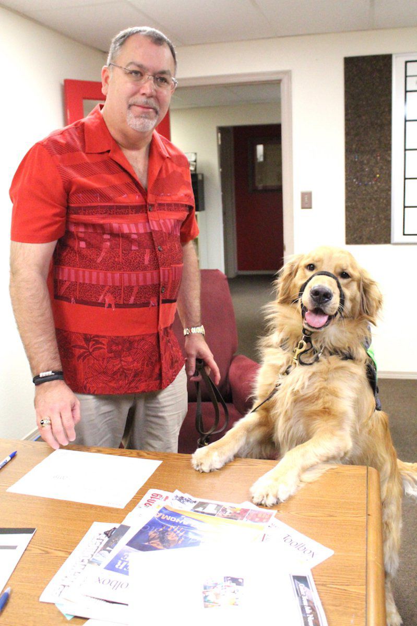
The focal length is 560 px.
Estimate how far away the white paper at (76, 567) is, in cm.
95.3
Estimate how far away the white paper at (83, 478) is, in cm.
125.2
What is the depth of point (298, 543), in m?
0.988
